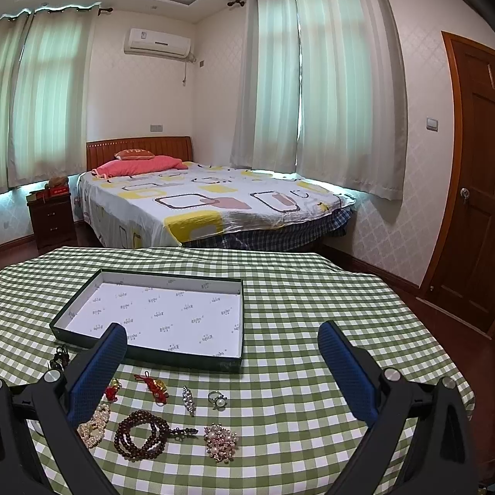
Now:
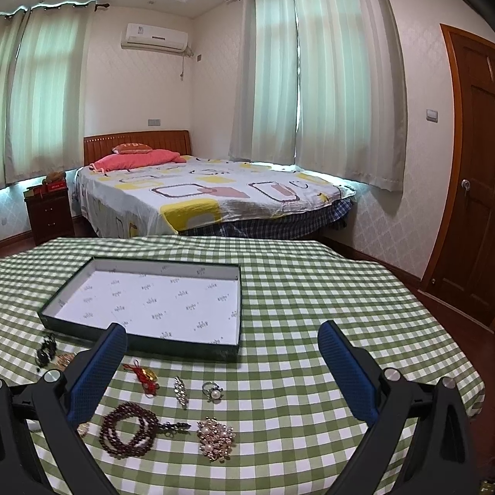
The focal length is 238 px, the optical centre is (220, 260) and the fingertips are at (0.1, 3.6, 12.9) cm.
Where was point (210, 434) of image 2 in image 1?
[216, 438]
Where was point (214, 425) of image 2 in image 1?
[219, 430]
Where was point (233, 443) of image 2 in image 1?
[236, 446]
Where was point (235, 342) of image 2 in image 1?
[238, 355]
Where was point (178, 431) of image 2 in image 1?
[187, 436]
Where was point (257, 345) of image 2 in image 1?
[258, 357]
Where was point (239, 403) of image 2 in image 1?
[242, 410]
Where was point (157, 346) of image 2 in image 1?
[166, 358]
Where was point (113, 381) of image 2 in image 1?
[125, 390]
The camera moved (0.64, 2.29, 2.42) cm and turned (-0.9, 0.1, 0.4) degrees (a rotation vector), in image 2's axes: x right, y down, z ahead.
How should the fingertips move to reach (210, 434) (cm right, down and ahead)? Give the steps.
Match in image 1: (216, 438)
Lens distortion: too large to triangulate
Depth by eye: about 19.5 cm
Right of the camera: about -1.0 cm
Down from the camera: about 17.9 cm
Offset = (right, down, depth) - fingertips = (-1.0, 17.9, 19.5) - (0.1, 3.6, 12.9) = (-1.1, 14.3, 6.6) cm
Is that point where the fingertips would close? no
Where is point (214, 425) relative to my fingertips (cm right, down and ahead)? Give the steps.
Match in image 1: (219, 430)
Lens distortion: too large to triangulate
Depth by eye: about 20.5 cm
Right of the camera: about -0.6 cm
Down from the camera: about 17.4 cm
Offset = (right, down, depth) - fingertips = (-0.6, 17.4, 20.5) - (0.1, 3.6, 12.9) = (-0.7, 13.8, 7.6) cm
Is that point where the fingertips would close? no
